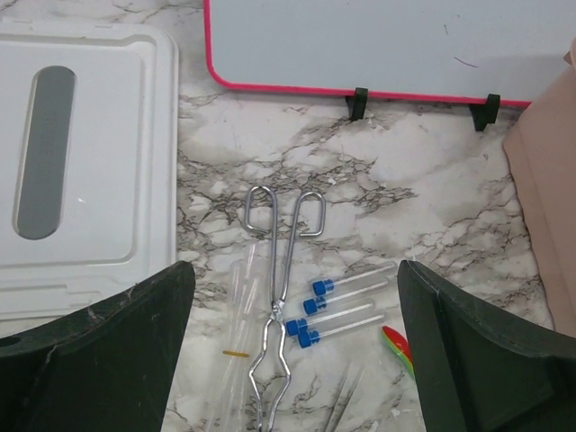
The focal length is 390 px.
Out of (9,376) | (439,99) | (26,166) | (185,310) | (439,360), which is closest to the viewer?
(9,376)

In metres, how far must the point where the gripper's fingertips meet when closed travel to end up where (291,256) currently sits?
0.215

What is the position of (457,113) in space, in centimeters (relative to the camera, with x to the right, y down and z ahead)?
(19.8, -11.9, 44.1)

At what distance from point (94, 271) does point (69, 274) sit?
0.062 ft

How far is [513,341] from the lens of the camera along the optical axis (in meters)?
0.070

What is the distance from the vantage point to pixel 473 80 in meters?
0.402

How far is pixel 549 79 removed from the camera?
0.404m

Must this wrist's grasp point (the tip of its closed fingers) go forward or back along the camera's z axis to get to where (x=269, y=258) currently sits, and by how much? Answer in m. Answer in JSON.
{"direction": "forward", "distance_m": 0.214}

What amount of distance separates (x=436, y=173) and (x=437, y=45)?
0.427ft

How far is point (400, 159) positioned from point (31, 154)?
13.79 inches

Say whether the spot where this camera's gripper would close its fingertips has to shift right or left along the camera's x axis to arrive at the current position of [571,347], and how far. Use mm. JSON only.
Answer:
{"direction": "right", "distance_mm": 45}

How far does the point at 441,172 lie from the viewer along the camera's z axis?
41.3cm

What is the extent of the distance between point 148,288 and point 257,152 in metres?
0.296

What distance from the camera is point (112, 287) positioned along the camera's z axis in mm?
328

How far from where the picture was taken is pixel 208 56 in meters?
0.382

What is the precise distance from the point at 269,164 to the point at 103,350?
1.050 feet

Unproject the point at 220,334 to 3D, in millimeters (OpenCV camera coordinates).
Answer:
(-57, 101, 336)

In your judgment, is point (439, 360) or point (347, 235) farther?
point (347, 235)

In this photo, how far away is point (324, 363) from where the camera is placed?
0.338 m

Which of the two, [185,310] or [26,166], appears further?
[26,166]

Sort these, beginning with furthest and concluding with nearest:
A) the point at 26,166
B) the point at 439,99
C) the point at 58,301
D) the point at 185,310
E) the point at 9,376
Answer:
the point at 439,99 → the point at 26,166 → the point at 58,301 → the point at 185,310 → the point at 9,376

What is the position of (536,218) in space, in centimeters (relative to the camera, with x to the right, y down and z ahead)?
(25.4, 0.2, 37.7)

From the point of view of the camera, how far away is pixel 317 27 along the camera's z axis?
373 mm

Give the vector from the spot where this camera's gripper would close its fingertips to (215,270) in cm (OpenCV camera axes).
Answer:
(-6.8, 2.8, 20.6)

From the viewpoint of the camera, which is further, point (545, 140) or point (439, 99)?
point (439, 99)

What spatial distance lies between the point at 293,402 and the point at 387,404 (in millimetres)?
83

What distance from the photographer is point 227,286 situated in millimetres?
350
